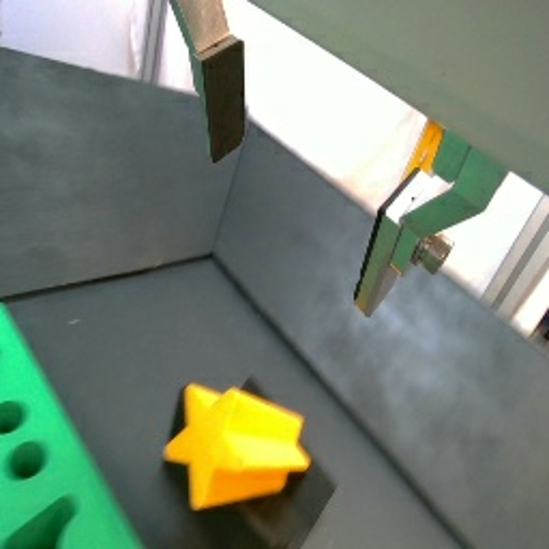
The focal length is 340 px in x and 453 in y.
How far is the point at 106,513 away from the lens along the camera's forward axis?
8.39 inches

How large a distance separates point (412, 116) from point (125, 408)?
536mm

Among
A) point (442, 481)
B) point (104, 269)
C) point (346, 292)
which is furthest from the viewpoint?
point (346, 292)

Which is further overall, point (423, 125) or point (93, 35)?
point (93, 35)

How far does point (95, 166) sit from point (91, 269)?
0.10 meters

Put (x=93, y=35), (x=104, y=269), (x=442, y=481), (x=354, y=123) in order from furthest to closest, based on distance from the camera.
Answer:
(x=93, y=35) → (x=354, y=123) → (x=104, y=269) → (x=442, y=481)

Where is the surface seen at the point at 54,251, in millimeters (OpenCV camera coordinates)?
(-248, -22, 387)

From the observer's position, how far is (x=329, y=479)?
312 millimetres

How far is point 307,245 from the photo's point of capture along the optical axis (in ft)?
1.73

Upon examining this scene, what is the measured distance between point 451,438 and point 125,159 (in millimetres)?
496

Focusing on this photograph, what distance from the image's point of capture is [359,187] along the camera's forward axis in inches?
24.62

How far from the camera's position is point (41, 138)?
38.6 cm

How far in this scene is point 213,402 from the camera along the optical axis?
0.21 meters

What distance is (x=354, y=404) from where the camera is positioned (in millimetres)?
432

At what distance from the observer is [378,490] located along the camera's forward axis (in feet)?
1.23

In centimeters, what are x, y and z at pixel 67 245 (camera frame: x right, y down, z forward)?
(-23.9, -2.8, 39.7)

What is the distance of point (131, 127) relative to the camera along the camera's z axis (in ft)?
1.54

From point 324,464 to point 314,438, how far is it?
0.03m

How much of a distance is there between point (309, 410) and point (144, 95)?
1.331ft

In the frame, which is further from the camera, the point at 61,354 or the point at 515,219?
the point at 515,219

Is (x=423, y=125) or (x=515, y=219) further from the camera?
(x=423, y=125)

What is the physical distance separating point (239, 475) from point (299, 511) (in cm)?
11.8

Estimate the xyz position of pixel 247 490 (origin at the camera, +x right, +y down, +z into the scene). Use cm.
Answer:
(-1.5, 11.6, 24.3)
